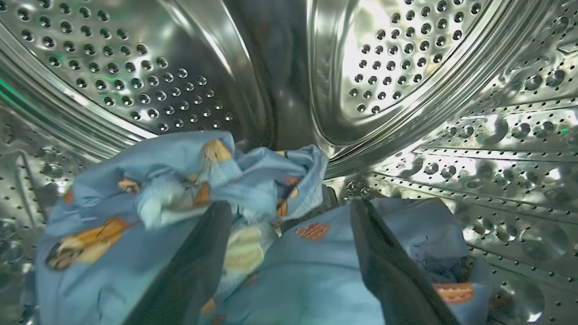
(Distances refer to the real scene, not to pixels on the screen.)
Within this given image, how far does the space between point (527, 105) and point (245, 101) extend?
0.261 metres

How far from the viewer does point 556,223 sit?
0.203m

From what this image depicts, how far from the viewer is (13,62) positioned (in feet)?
0.883

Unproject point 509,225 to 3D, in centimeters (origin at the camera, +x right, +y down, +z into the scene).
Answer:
(16.9, 4.8, 22.6)

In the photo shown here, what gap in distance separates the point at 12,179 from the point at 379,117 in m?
0.342

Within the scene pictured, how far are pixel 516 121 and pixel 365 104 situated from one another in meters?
0.144

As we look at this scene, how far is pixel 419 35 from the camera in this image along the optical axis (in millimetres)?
296

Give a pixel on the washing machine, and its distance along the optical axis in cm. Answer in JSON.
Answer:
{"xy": [90, 32], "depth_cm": 26.9}

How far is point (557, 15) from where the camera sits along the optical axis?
0.793ft

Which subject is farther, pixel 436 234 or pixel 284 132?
pixel 284 132

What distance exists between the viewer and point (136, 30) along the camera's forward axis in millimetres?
271

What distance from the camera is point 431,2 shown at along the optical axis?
27.6 cm

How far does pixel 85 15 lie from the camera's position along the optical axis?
25.9 cm

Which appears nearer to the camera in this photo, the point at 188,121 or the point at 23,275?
the point at 23,275

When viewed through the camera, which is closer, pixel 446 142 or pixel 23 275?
pixel 23 275

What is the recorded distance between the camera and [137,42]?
0.278m

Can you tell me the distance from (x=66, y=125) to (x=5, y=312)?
18.0cm

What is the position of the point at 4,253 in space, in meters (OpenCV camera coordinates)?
(-0.187, 0.060, 0.200)
